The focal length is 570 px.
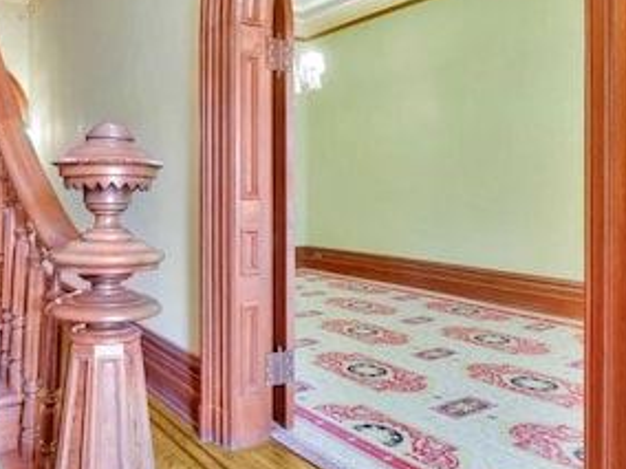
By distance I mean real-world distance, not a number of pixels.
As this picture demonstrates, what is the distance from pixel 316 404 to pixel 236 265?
94 cm

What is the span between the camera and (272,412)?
2.63 meters

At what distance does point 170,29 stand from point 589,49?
210 cm

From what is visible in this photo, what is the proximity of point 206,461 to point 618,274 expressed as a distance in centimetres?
169

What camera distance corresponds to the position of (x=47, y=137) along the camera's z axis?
5079mm

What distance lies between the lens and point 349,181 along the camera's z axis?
6.52 metres

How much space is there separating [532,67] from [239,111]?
3.36 meters

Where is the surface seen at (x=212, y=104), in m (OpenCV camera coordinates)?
(-0.45, -0.57, 2.41)

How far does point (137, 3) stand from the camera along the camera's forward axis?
314cm

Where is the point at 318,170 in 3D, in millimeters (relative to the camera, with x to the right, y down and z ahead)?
(6, -791, 6904)

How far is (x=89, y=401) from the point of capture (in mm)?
1174

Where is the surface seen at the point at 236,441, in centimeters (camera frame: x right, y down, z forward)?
(-34, 85, 241)

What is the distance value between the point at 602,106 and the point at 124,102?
2.76 meters

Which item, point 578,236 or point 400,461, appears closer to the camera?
point 400,461

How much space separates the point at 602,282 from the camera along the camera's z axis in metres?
1.30

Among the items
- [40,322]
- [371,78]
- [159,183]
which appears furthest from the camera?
[371,78]

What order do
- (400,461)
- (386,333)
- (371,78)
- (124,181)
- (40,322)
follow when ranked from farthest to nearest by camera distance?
(371,78)
(386,333)
(400,461)
(40,322)
(124,181)

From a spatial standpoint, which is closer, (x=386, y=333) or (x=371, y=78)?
(x=386, y=333)

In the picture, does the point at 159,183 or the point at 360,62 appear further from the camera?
the point at 360,62

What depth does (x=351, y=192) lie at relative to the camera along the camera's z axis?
6.49 m

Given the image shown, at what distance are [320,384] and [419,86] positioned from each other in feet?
11.6

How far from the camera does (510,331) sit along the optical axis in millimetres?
4514

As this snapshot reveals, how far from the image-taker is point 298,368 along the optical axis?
11.4ft
